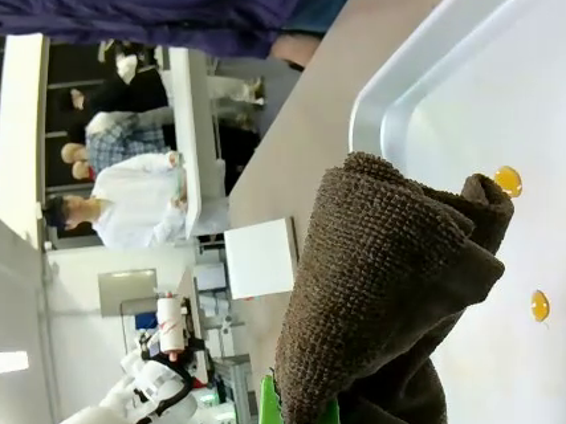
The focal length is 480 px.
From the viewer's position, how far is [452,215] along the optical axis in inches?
4.54

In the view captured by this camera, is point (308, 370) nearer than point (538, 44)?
Yes

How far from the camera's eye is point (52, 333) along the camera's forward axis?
484.3 cm

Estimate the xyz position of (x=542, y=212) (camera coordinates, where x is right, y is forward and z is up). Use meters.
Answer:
(0.148, 0.251, 0.002)

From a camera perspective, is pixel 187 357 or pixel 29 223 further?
pixel 29 223

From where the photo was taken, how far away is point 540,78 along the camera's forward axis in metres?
0.24

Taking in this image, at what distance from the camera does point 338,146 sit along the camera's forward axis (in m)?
0.53

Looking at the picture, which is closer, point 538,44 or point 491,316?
point 538,44

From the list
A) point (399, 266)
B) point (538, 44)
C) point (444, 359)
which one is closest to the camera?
point (399, 266)

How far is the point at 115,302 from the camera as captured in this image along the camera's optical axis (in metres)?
5.13

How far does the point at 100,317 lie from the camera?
5029 millimetres

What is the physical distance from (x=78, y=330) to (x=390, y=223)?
5487 millimetres

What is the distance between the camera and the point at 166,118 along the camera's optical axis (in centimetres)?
406.3

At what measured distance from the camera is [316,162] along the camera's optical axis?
1.958ft

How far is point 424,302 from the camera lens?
11.4 cm

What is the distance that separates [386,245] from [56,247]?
5.65 m

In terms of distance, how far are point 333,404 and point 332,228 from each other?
0.04 metres

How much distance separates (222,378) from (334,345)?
2.55m

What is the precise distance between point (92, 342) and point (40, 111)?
2.73 meters

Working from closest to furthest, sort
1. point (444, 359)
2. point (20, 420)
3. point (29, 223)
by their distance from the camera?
point (444, 359) < point (20, 420) < point (29, 223)

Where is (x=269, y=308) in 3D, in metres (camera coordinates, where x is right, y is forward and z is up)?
(-0.024, 0.877, -0.175)

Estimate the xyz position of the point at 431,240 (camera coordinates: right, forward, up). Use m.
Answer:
(0.034, 0.108, -0.006)

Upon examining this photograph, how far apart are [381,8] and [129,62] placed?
3.71m
